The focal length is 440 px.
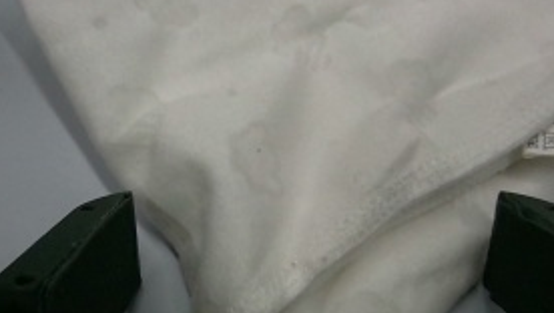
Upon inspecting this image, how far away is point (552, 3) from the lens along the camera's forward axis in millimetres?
112

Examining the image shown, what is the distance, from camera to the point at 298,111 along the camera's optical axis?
10.0cm

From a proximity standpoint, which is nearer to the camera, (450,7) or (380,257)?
(380,257)

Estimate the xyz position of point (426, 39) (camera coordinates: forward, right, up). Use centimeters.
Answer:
(11.0, 3.7, 2.9)

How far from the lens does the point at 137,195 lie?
101mm

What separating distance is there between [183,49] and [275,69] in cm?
2.3

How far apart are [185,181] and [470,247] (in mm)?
65

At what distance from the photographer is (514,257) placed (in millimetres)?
77

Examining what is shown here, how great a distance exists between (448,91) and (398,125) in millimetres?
18

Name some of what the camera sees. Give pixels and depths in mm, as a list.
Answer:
- folded white cloth [330,95]: 104 mm

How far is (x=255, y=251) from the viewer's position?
85 mm

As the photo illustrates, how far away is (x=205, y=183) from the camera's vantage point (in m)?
0.090

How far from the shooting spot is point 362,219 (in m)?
0.089

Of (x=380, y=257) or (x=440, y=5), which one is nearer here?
(x=380, y=257)

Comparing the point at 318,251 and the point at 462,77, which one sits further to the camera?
the point at 462,77

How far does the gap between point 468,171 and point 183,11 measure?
77 mm

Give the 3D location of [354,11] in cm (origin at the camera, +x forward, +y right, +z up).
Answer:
(11.3, 2.0, 3.7)

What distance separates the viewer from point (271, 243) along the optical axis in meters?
0.086
